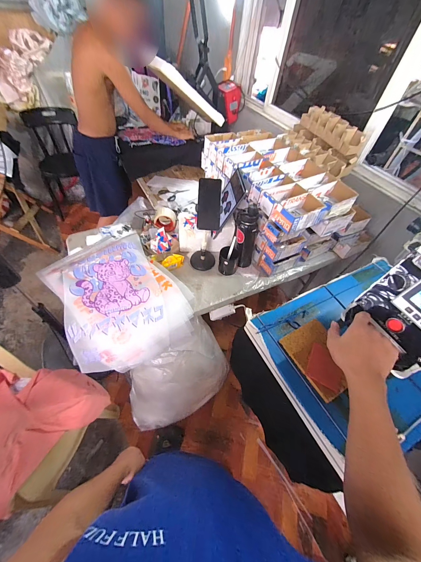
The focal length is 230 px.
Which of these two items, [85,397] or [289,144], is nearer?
[85,397]

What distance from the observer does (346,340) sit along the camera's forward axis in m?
0.41

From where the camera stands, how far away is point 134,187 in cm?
177.1

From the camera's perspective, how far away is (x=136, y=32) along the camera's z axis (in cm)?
112.5

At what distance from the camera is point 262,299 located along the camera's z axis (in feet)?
6.03

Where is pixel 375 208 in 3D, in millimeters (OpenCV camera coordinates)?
(775, -339, 1082)

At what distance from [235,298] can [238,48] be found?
1.77m

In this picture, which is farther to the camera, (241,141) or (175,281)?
(241,141)

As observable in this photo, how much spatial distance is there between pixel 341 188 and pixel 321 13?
1089mm

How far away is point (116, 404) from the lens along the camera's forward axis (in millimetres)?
1311

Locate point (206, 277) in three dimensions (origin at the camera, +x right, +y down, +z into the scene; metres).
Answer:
(-0.017, -0.015, 0.993)

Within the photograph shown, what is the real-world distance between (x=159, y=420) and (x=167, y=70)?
187.4cm

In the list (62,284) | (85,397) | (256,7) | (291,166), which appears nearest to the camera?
(62,284)

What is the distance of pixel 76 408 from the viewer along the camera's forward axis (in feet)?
2.99

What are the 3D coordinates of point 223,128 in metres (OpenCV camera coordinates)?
(0.095, -1.089, 1.659)

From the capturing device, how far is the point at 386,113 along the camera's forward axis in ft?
3.21

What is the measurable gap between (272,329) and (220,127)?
1.51 m

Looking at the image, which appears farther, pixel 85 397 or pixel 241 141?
pixel 241 141

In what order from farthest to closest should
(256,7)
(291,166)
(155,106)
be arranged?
(155,106), (256,7), (291,166)

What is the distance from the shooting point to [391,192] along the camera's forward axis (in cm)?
101.3

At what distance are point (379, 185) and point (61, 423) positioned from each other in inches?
66.36

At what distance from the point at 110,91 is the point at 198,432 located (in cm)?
190.6

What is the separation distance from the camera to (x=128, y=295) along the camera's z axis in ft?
2.55
